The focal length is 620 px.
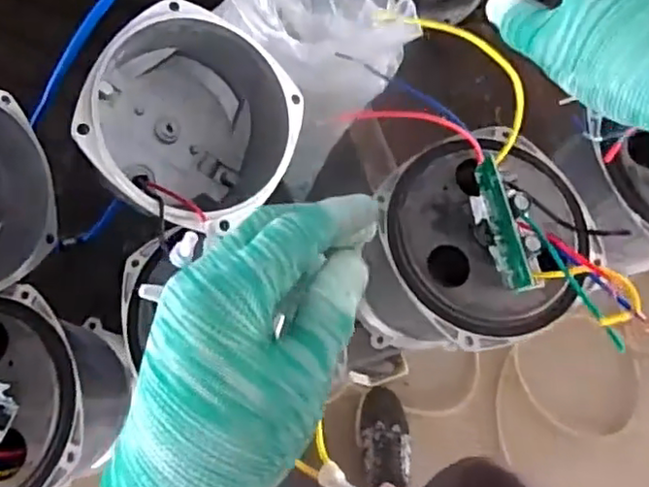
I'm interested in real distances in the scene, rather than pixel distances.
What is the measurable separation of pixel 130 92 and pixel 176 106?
3.5 cm

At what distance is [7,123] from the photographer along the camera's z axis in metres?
0.40

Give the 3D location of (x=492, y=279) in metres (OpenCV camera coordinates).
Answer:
(0.104, 0.019, 0.417)

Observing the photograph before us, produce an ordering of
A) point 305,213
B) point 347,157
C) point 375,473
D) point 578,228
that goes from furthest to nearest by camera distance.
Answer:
point 375,473 → point 347,157 → point 578,228 → point 305,213

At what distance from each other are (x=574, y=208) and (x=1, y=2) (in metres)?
0.75

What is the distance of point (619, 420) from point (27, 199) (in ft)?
4.59

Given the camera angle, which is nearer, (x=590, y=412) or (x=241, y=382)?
(x=241, y=382)

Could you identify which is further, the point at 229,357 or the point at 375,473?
the point at 375,473

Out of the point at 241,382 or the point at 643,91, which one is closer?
the point at 241,382

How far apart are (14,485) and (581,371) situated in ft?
4.31

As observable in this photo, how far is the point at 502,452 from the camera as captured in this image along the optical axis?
143.3 cm

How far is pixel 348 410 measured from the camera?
137.5 cm

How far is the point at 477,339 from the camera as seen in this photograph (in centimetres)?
41.0

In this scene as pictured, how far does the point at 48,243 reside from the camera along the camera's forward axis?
0.42 metres

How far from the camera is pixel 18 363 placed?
1.236 ft

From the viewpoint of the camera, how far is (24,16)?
77.6 centimetres

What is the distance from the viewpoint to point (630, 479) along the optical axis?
1.54 m

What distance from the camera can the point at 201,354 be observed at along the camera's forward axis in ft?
0.80

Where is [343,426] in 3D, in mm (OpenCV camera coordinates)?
(30, 361, 1366)

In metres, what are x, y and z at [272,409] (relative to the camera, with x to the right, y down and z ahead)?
(-0.021, 0.061, 0.248)

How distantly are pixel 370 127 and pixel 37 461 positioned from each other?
44.2 cm

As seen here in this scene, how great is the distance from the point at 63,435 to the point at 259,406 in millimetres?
191

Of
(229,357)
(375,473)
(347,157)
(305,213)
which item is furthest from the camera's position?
(375,473)
